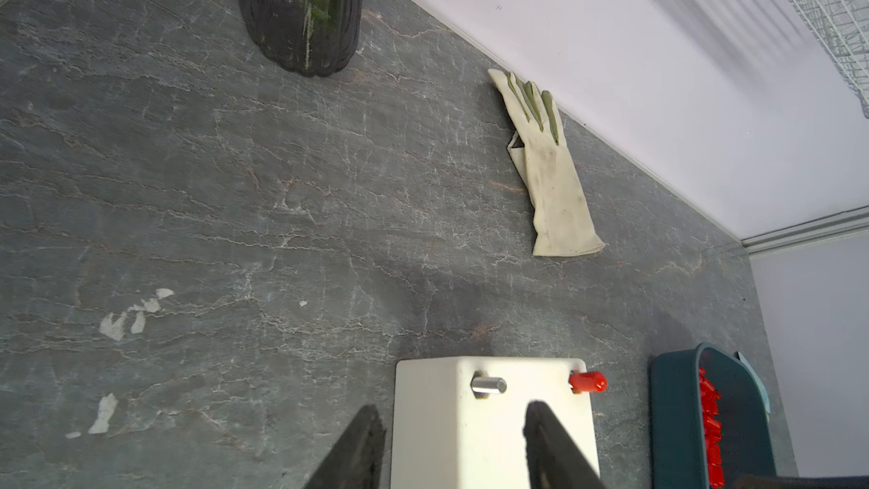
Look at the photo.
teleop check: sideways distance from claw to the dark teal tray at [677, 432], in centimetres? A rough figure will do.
26 centimetres to the right

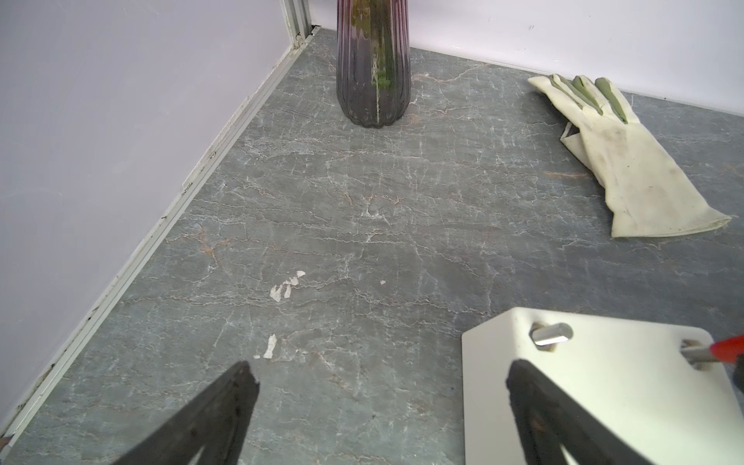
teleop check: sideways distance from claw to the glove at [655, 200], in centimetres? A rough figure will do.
33 centimetres to the right

